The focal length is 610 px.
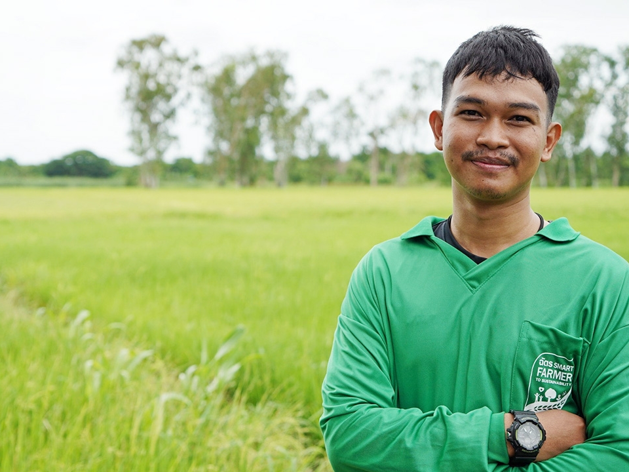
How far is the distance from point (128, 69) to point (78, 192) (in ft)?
53.1

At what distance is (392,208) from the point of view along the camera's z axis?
23.2 metres

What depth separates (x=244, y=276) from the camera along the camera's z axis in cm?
748

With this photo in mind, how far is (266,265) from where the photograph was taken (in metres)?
8.44

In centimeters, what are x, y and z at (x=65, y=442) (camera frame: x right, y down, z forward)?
(-104, 87, 252)

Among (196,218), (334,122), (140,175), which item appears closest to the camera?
(196,218)

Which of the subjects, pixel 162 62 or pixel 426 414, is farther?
pixel 162 62

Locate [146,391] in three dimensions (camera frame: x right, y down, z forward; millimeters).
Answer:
(-921, 853, 3320)

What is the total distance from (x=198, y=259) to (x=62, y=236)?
4.84 m

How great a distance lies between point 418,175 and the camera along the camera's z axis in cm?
7410

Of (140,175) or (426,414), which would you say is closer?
(426,414)

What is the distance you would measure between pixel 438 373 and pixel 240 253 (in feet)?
27.8

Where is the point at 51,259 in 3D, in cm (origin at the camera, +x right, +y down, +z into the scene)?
(-380, 34, 867)

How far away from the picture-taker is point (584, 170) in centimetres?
6016

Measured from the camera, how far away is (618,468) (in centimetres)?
135

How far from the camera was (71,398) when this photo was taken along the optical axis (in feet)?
9.76

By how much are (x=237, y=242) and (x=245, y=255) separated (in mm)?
2181

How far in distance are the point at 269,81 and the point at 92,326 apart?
182 feet

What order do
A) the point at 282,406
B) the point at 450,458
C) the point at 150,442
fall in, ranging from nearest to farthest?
the point at 450,458 → the point at 150,442 → the point at 282,406

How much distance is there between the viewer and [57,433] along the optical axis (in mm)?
2672

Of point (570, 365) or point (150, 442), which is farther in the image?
point (150, 442)

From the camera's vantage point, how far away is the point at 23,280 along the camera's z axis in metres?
7.14

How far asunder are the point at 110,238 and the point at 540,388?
11.5 m
